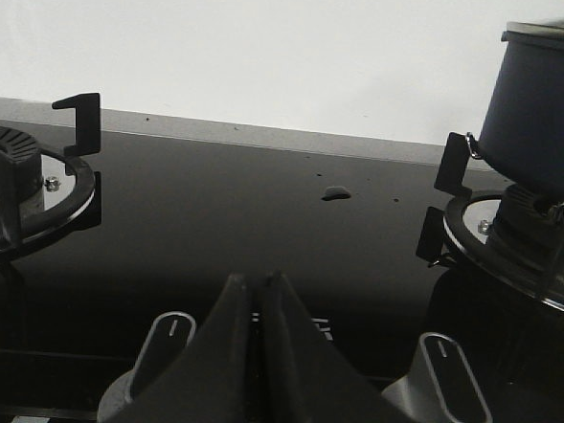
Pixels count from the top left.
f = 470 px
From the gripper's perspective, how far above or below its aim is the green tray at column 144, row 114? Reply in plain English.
I can't see the green tray here.
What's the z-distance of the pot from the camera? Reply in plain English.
27.8 centimeters.
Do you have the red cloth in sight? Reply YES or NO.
NO
